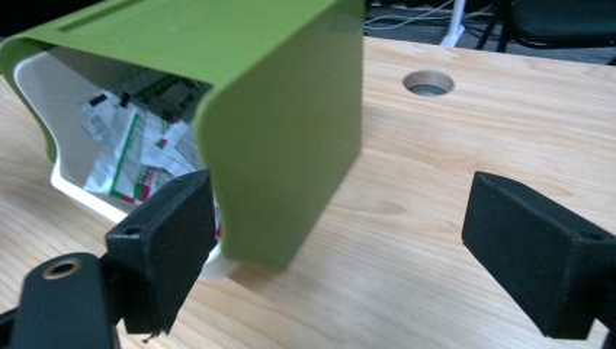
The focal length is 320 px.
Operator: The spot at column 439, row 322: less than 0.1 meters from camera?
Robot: Nope
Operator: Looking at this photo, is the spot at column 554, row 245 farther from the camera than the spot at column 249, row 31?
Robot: Nope
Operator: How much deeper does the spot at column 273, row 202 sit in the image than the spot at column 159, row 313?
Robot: 0.090 meters
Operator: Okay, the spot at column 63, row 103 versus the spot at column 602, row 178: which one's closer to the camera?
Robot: The spot at column 63, row 103
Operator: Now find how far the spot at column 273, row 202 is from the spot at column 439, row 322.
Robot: 0.108 meters
